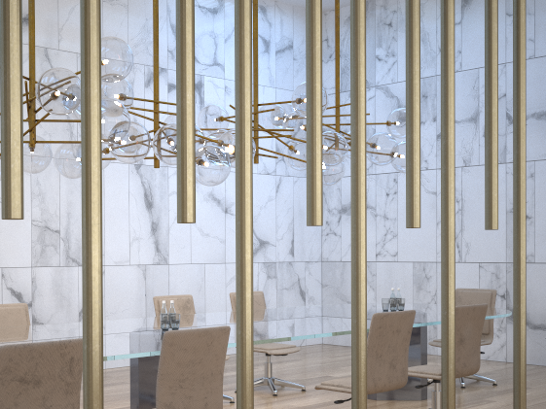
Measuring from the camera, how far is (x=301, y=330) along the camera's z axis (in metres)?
6.33

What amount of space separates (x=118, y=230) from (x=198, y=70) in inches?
98.5

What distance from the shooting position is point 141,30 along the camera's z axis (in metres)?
10.8

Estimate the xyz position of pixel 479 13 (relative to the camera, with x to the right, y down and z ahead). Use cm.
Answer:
(262, -244, 1149)

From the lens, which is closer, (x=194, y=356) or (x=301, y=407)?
(x=194, y=356)

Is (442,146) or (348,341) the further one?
(348,341)

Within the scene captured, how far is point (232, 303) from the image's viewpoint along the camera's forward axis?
8776 mm

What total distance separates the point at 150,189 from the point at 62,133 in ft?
4.64

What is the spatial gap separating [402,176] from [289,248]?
1.90m

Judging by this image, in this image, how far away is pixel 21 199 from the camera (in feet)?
2.90

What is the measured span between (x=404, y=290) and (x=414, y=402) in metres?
4.11

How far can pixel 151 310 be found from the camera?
10716 millimetres

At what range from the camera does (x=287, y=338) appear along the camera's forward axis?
584 cm

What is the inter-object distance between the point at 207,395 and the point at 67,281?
5.35 m

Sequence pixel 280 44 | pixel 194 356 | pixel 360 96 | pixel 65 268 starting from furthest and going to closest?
pixel 280 44
pixel 65 268
pixel 194 356
pixel 360 96

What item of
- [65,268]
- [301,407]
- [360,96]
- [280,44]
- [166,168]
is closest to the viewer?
[360,96]

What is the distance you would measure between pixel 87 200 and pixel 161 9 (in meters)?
10.5

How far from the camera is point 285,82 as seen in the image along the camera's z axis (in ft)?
41.6

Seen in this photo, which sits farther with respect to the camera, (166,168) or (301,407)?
(166,168)

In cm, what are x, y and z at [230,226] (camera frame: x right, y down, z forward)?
(-59, 31, 1177)

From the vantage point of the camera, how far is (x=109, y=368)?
1022 centimetres

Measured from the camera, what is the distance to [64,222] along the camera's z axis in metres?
9.85

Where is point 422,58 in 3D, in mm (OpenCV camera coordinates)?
(2011, -1963, 12043)
